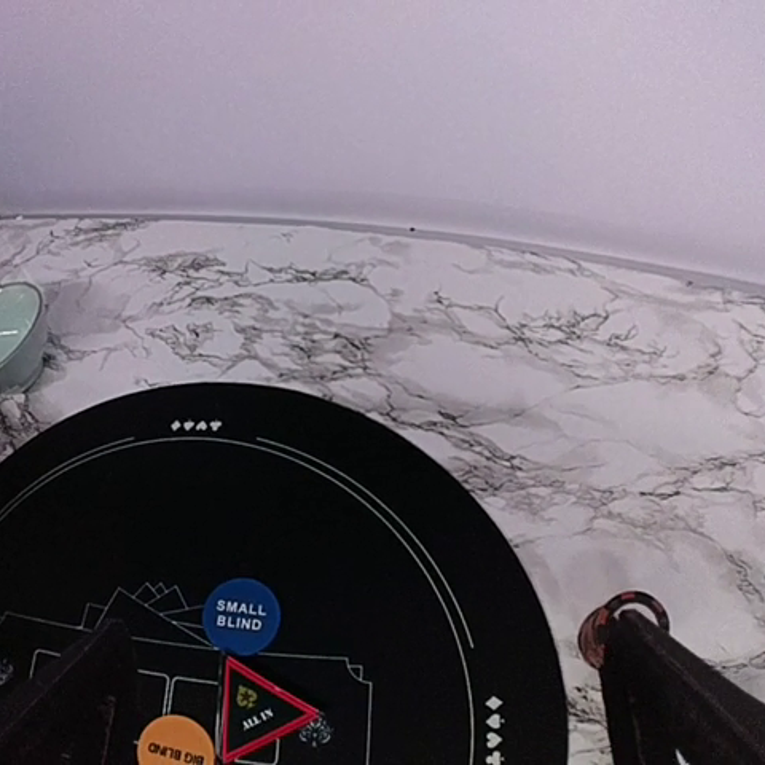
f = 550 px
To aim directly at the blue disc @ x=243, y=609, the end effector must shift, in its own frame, down.
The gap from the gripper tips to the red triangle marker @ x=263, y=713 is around 22.4 cm.
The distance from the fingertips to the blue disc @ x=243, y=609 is 23.9 cm.
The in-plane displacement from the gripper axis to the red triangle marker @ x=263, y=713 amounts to 5.8 cm to the left and 19.5 cm down.
